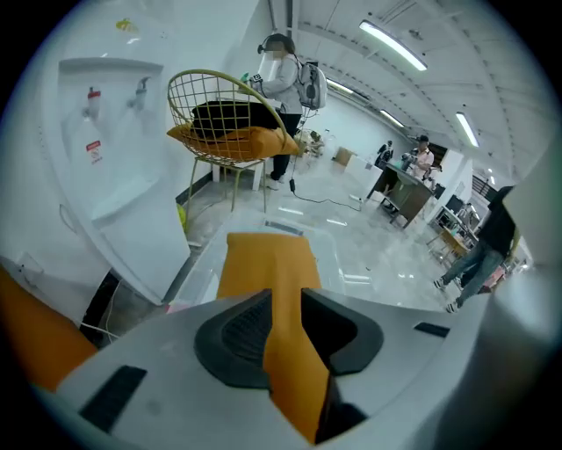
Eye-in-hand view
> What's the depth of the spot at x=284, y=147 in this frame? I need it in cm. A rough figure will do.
Approx. 51 centimeters
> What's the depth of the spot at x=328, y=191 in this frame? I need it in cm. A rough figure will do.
Approx. 184 centimeters
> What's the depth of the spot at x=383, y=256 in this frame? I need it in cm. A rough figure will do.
Approx. 102 centimeters
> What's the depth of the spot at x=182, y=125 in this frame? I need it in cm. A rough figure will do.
Approx. 37 centimeters
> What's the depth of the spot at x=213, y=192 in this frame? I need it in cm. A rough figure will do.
Approx. 105 centimeters
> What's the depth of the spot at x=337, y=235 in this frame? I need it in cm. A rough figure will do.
Approx. 107 centimeters
